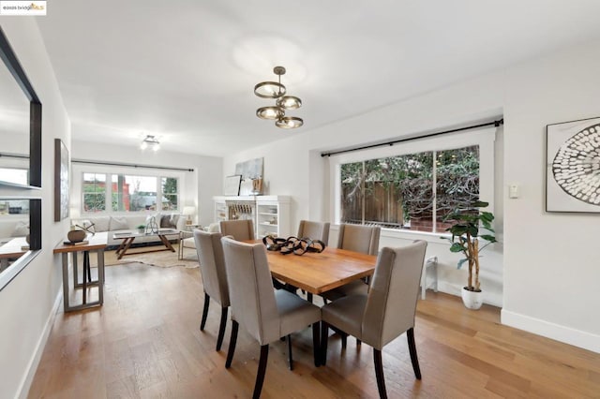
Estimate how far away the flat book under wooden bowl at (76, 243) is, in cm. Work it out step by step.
Opposite edges: (63, 243), (89, 242)
Actual span ≈ 30.1 cm
Apparent span = √((89 - 63)² + (243 - 242)²) = 26 px
Focal length ≈ 250 px
Distance = focal length · actual span / apparent span = 250 · 30.1 / 26 = 289.4 cm
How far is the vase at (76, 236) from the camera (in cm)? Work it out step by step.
Opposite edges: (67, 236), (86, 236)
Actual span ≈ 21.9 cm
Apparent span = 86 - 67 = 19 px
Distance = focal length · actual span / apparent span = 250 · 21.9 / 19 = 288.2 cm
